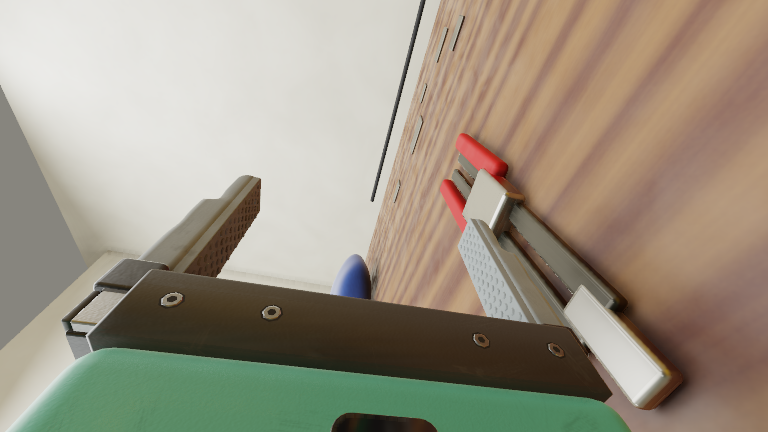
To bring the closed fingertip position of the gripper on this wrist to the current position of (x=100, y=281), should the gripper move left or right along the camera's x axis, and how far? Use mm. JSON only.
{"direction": "left", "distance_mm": 61}

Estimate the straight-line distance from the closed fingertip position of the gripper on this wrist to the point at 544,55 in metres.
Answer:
0.191

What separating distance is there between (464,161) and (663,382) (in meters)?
0.254

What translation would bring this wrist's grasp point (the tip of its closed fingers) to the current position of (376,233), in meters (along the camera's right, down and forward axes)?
(-0.016, 0.059, 0.854)

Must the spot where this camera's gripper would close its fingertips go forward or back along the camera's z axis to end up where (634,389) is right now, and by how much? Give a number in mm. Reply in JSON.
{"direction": "back", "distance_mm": 52}

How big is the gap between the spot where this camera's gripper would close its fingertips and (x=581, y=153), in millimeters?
128

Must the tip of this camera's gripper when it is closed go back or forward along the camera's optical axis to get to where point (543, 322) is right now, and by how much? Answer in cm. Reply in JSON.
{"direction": "back", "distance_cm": 6.0}

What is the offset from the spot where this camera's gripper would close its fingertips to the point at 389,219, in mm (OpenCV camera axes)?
(24, 10, 642)

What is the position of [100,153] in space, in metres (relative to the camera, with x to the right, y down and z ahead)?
(-1.589, -0.350, 1.703)

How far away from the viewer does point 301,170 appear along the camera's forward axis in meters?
1.761

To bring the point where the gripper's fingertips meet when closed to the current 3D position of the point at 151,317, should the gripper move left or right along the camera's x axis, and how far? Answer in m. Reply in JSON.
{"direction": "left", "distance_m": 0.037}

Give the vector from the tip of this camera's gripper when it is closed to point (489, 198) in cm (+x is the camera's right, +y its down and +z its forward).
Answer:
(9.1, -1.3, 7.0)

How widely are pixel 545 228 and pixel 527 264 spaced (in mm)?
25

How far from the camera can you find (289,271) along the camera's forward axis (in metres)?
2.261

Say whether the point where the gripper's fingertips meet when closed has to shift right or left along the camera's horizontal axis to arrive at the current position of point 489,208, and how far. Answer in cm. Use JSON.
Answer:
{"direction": "right", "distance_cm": 9.0}

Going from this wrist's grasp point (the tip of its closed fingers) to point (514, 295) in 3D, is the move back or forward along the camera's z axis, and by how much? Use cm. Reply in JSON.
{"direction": "back", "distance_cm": 4.9}

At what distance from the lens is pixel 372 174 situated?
5.820 feet

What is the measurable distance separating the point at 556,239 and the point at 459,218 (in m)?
0.128

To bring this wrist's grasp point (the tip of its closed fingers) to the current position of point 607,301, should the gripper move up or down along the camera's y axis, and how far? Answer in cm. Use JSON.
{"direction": "down", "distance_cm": 3.8}

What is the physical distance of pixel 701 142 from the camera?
11.5cm
